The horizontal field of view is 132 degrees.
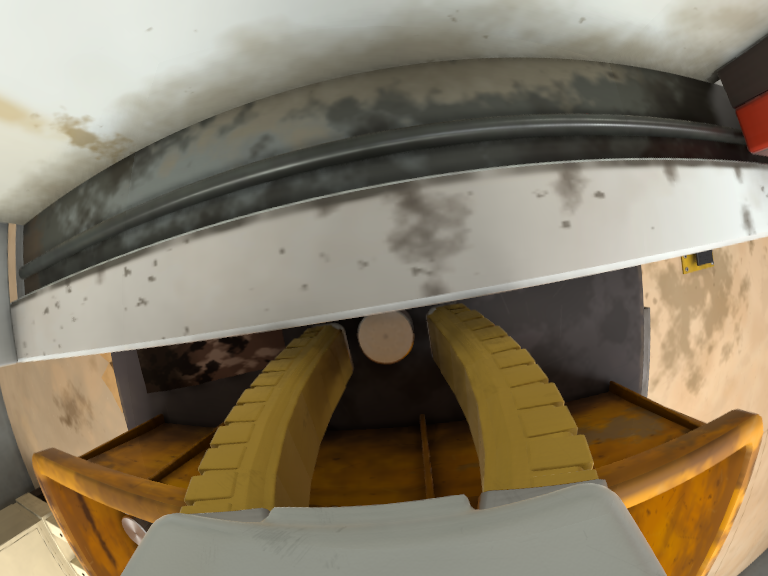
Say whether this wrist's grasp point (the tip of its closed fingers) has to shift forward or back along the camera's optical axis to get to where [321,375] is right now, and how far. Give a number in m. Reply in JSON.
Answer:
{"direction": "back", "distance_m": 0.035}

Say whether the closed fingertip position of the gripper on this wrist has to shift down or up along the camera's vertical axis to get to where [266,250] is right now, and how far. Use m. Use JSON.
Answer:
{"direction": "up", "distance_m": 0.041}

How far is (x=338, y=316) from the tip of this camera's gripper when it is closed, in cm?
5.8

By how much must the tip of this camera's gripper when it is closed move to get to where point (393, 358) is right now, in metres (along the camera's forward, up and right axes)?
(0.001, -0.008, 0.002)

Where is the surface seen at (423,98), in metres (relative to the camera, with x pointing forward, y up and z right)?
(0.123, 0.079, 0.016)

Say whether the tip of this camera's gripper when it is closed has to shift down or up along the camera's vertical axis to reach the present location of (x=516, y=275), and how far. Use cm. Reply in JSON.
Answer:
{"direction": "up", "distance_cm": 3.2}

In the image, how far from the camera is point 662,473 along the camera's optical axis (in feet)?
0.248

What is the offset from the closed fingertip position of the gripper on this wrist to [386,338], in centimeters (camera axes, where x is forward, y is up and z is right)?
(0.1, 0.2, -0.1)

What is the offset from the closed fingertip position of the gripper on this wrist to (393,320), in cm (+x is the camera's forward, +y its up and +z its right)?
(0.0, 1.2, 0.2)

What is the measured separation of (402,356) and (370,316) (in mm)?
26

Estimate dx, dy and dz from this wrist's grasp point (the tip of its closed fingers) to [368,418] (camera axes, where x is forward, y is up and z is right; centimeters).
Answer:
(3.7, -5.6, -1.2)

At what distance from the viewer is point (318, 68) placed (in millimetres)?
115

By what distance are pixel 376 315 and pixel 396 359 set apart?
0.025 m

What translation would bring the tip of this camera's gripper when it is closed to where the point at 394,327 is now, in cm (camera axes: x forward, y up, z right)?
(0.0, 0.8, 0.3)

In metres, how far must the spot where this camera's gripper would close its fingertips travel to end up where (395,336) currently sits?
0.005

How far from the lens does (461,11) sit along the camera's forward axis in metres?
0.089

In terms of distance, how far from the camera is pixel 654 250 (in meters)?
0.103

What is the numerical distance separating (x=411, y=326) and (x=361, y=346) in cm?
2.7

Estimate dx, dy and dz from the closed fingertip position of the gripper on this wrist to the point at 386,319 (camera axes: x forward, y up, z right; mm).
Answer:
(1, 12, -1)

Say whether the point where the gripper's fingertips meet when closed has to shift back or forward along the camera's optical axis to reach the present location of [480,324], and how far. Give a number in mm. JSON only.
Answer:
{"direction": "back", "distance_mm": 37}
